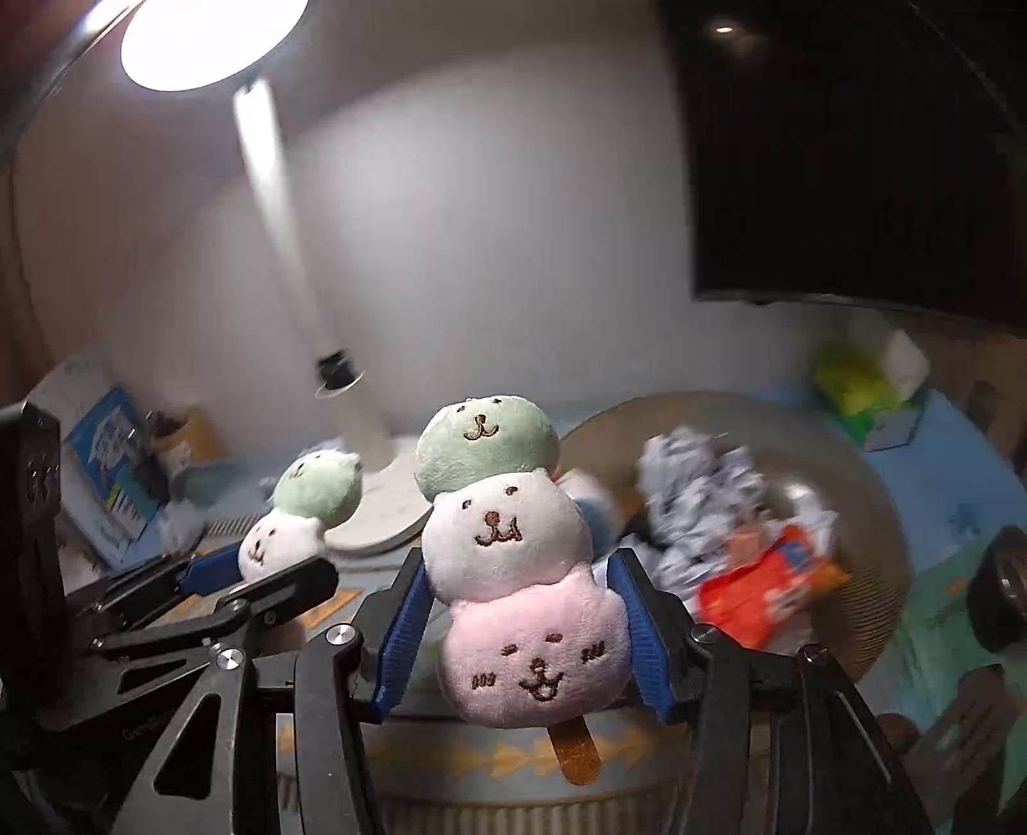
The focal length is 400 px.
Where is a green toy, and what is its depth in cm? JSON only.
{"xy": [472, 442], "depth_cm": 13.0}
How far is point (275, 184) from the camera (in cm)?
22.0
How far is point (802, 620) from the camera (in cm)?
16.9
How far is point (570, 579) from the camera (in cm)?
10.6
